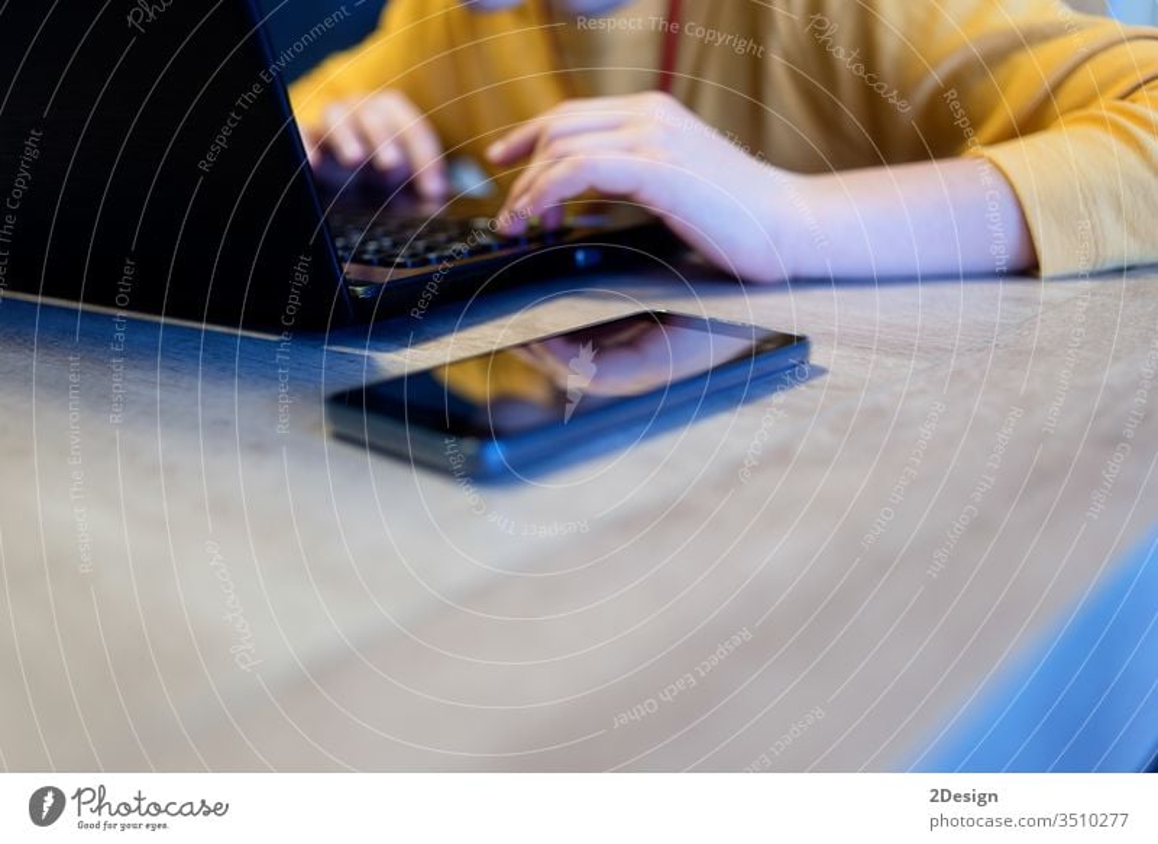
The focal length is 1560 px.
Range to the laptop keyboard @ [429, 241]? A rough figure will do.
Roughly 81 centimeters.
